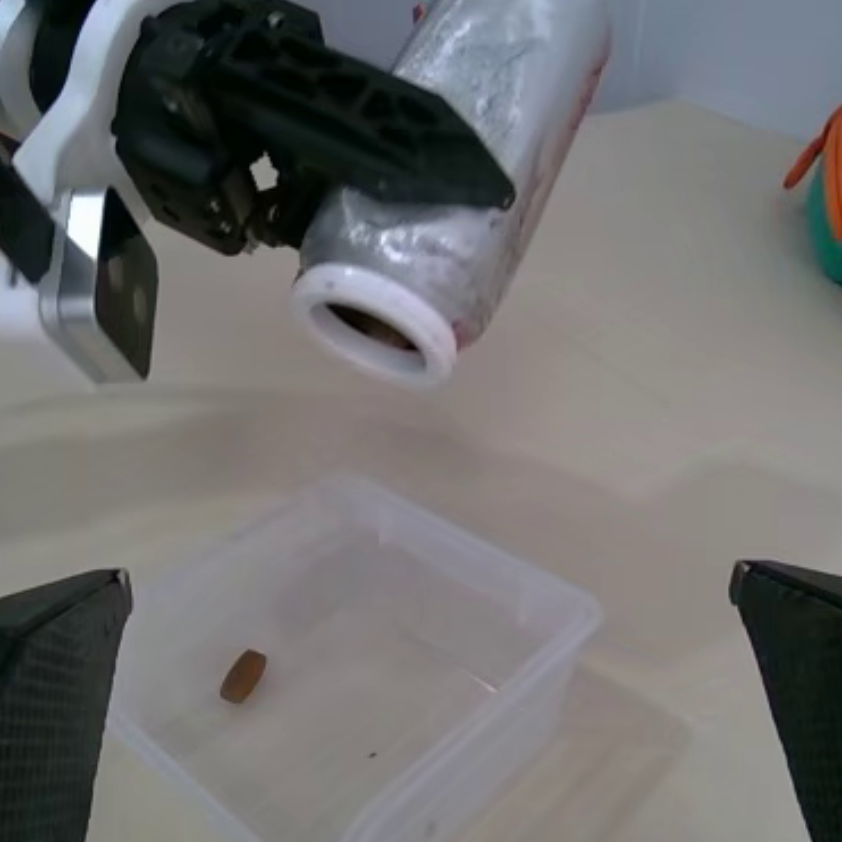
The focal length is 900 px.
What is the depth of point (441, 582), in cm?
30.2
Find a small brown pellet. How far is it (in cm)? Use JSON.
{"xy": [250, 666], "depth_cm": 26.9}
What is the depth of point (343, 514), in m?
0.324
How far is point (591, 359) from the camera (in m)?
0.424
